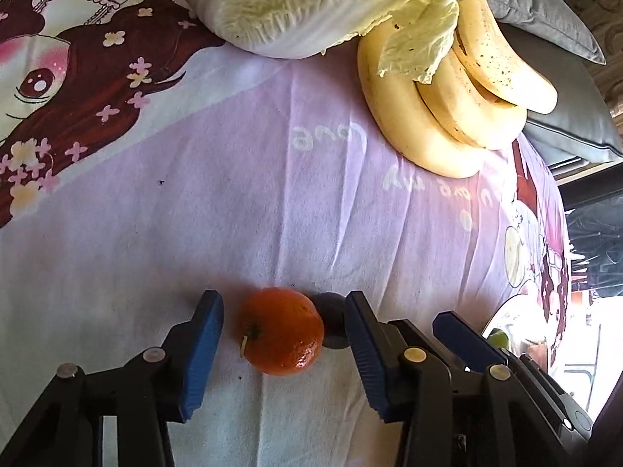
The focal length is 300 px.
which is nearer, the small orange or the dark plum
The small orange.
